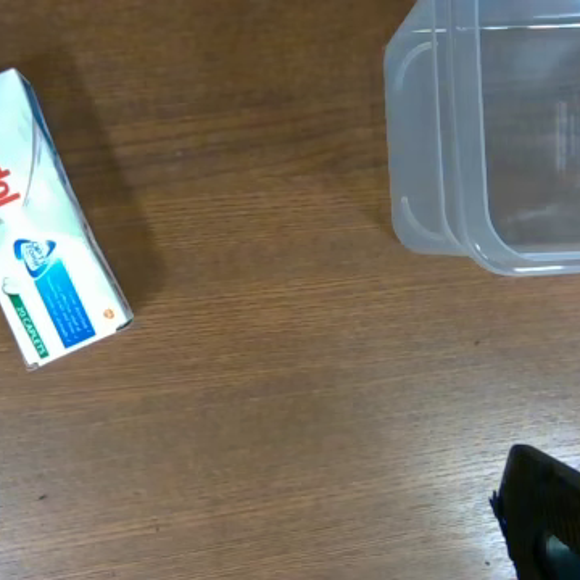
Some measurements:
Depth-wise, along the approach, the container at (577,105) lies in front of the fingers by 221 mm.
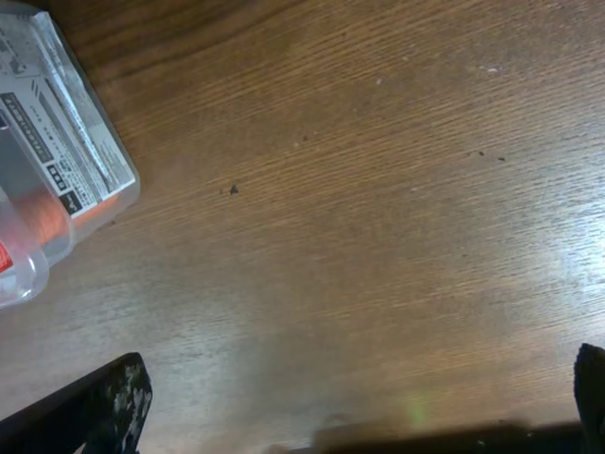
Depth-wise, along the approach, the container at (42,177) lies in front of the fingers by 99 mm.
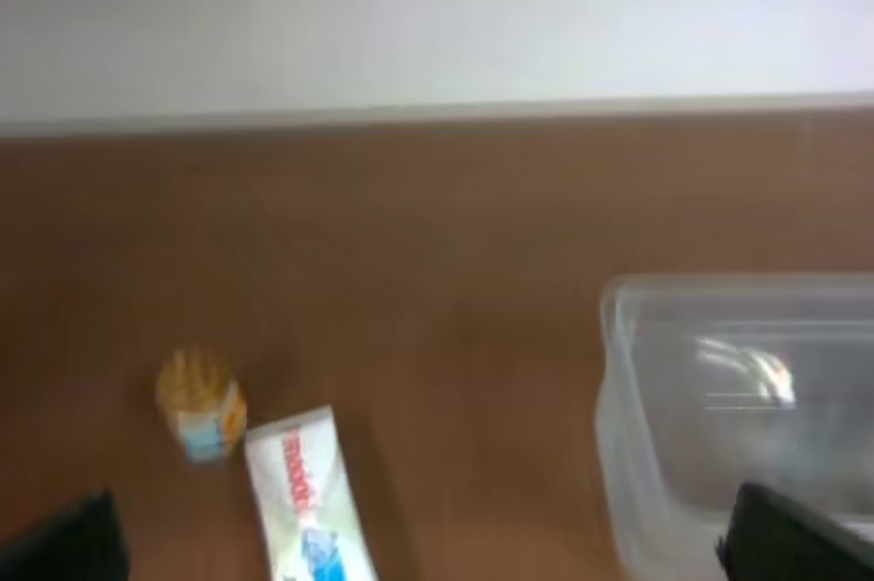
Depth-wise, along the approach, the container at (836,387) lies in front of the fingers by 261 mm.
